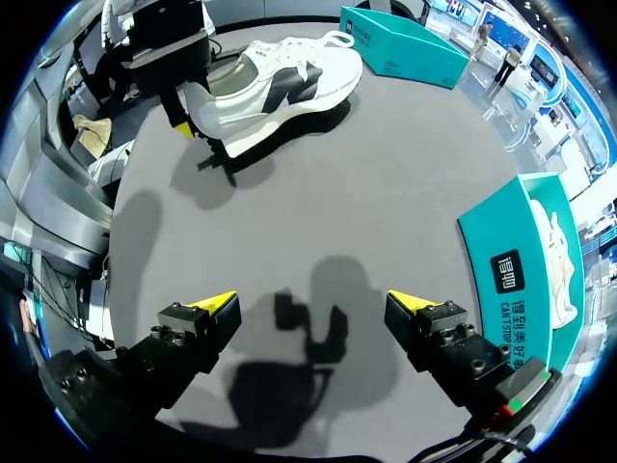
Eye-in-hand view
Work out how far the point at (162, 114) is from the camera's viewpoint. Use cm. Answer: approx. 34.6 centimetres
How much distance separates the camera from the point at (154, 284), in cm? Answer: approx. 22.0 centimetres
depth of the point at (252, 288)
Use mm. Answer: approx. 231 millimetres
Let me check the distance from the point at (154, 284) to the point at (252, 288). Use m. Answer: approx. 0.156 metres
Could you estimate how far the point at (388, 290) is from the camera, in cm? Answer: approx. 23.6 centimetres
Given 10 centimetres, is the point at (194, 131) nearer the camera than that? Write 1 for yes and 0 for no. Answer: 0
